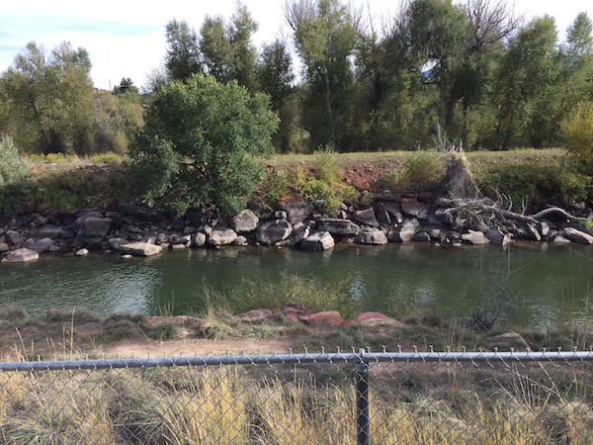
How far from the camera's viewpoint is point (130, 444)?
3.69 meters

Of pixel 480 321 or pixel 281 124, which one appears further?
pixel 281 124

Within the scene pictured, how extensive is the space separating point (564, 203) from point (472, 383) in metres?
17.7

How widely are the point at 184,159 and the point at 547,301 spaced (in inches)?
542

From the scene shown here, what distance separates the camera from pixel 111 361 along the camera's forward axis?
288 centimetres

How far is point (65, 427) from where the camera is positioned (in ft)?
12.3

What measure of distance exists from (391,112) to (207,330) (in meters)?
25.6

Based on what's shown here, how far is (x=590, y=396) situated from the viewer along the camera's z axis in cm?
446

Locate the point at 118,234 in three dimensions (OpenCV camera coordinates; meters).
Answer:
(-7.25, 0.50, 17.97)

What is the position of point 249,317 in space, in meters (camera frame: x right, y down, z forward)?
(-0.87, 1.77, 8.20)

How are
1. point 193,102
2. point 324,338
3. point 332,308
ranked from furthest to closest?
point 193,102 → point 332,308 → point 324,338

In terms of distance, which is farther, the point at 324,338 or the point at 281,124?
the point at 281,124

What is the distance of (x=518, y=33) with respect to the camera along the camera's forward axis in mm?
26609

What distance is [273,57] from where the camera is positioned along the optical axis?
28328mm

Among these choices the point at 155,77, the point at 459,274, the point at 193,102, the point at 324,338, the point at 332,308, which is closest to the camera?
the point at 324,338

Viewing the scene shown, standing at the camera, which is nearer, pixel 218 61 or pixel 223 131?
pixel 223 131

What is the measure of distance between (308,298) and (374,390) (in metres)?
5.43

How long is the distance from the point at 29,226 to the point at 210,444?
60.0 feet

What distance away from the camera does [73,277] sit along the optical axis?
45.9 feet

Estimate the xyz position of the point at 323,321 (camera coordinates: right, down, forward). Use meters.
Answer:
(0.48, 1.76, 7.84)

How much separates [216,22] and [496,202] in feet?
65.0

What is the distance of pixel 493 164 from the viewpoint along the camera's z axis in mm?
21312

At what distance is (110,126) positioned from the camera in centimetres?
3338
